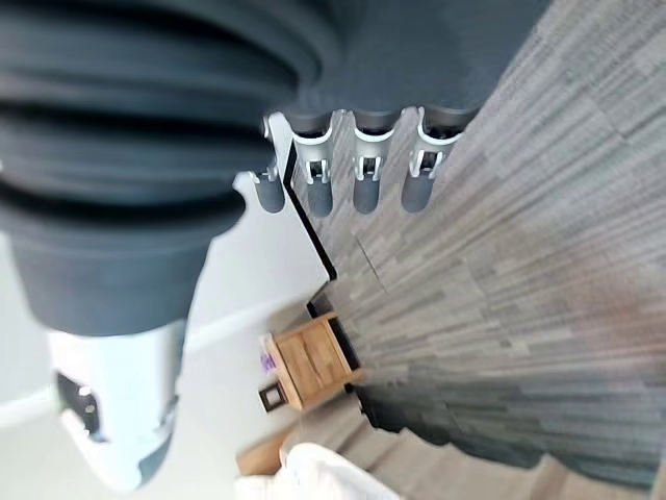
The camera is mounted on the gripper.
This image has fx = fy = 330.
Looking at this photo, what's the depth of the spot at pixel x=80, y=424? Give it in inches.
Answer: About 4 inches.
Please report the distance between the lens and the spot at pixel x=168, y=216. Give it in inches.
Answer: Close to 3 inches.
What is the direct line distance between the spot at pixel x=649, y=224 and the spot at pixel x=628, y=56? Give it in inches.
Answer: It comes to 11 inches.
what depth is the spot at pixel x=628, y=56 at
Give it in inches.
Answer: It's about 20 inches away.
Work out how far the spot at pixel x=379, y=116 is from the camera's viewpoint. Give it in inches.
Answer: 5 inches from the camera.
